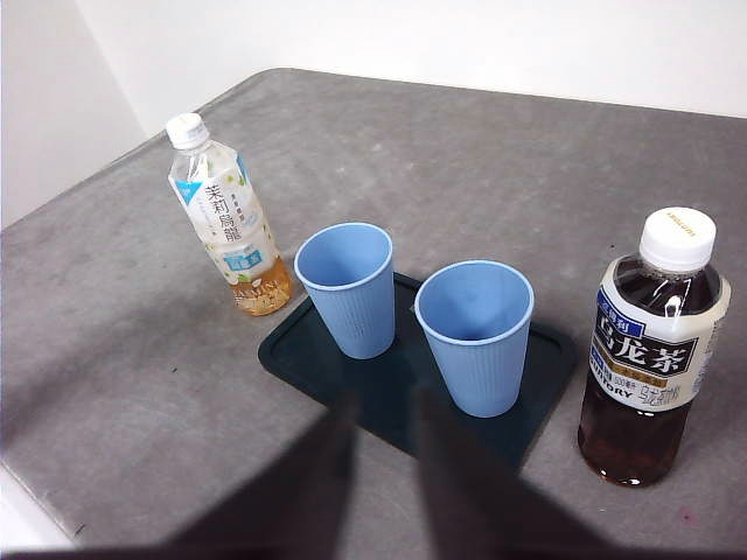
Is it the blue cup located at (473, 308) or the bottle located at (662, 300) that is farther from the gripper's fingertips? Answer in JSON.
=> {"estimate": "blue cup"}
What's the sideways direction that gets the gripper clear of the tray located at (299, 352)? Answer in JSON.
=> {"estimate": "right"}
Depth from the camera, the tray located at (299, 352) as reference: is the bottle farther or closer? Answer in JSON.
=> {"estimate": "closer"}
